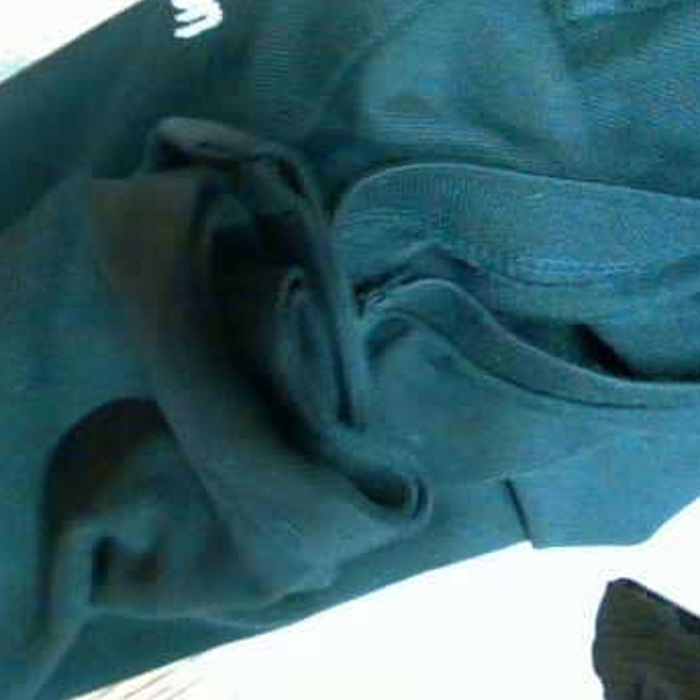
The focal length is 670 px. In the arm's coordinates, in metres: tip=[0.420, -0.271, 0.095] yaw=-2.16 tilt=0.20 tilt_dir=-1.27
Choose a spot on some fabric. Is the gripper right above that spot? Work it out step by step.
Fabric: at (313, 341)
Where the gripper would land: (269, 521)
Gap right in the image ~ 0.009 m
Gap up in the image ~ 0.030 m
Image right, in the arm's axes = (cos(yaw), sin(yaw)) = (cos(-2.16), sin(-2.16)) = (-0.556, -0.831)
Image up, in the arm's axes = (-sin(yaw), cos(yaw)) = (0.831, -0.556)
Move = gap right * image right + gap up * image up = 0.009 * (-0.556, -0.831) + 0.030 * (0.831, -0.556) = (0.020, -0.024) m
Target = tip + move = (0.420, -0.271) + (0.020, -0.024) = (0.440, -0.295) m
Length of the move = sqrt(0.020**2 + (-0.024)**2) = 0.031 m
Lined up (within 0.02 m)? 0.031 >= 0.02, so no
